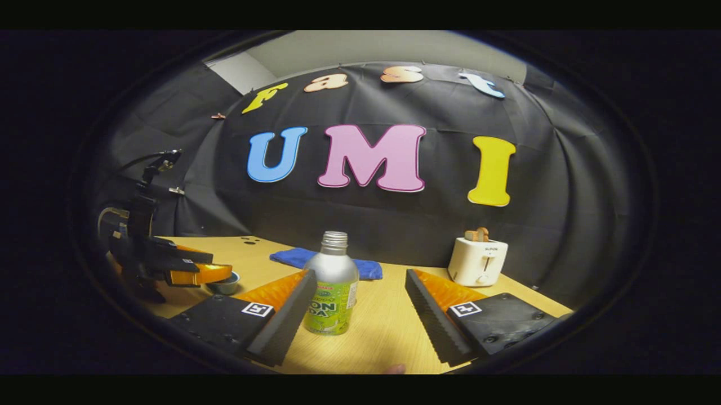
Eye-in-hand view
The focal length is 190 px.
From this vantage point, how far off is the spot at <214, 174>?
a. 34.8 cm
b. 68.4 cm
b.
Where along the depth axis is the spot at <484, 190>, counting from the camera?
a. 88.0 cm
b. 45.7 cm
b.
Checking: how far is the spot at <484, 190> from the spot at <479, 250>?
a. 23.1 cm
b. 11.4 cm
a.
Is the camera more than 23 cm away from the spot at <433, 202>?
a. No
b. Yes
b.
